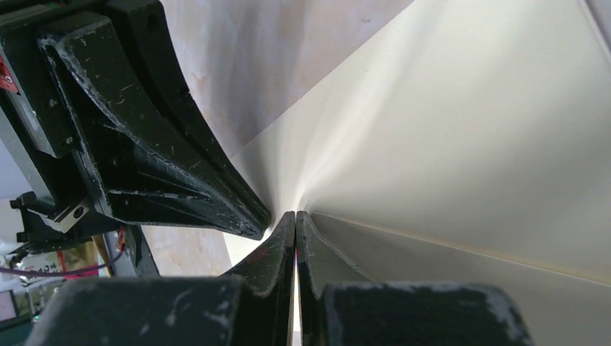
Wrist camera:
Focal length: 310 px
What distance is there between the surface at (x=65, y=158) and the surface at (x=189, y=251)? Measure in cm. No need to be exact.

Roughly 18 centimetres in a straight line.

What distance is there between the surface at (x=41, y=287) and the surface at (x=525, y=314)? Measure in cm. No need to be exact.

Roughly 404 centimetres in a straight line.

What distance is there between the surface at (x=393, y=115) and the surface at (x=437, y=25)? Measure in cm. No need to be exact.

Roughly 3 centimetres in a straight line.

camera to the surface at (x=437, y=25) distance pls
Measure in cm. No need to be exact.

About 9 centimetres.

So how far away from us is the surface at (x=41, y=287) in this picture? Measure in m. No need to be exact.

About 2.98 metres from the camera.

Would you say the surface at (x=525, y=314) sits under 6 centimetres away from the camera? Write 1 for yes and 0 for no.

0

